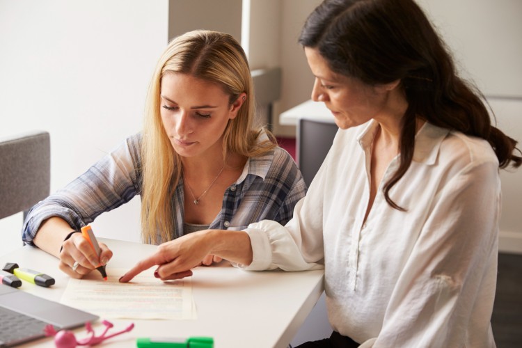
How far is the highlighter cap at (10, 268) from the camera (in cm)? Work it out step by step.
Opposite edges: (5, 263), (18, 267)
Actual size ≈ 2.7 cm
Size in pixels = √((18 − 5)² + (267 − 263)²) = 14 px
Focal length ≈ 670 px
Depth = focal length × actual size ÷ size in pixels = 670 × 2.7 ÷ 14 = 129.2 cm
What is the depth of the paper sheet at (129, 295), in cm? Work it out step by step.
Opposite edges: (61, 295), (193, 298)
Actual size ≈ 23.9 cm
Size in pixels = √((193 − 61)² + (298 − 295)²) = 132 px
Depth = focal length × actual size ÷ size in pixels = 670 × 23.9 ÷ 132 = 121.3 cm
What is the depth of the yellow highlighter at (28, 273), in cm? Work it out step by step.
Opposite edges: (4, 265), (54, 284)
Actual size ≈ 10.2 cm
Size in pixels = √((54 − 4)² + (284 − 265)²) = 53 px
Depth = focal length × actual size ÷ size in pixels = 670 × 10.2 ÷ 53 = 128.9 cm
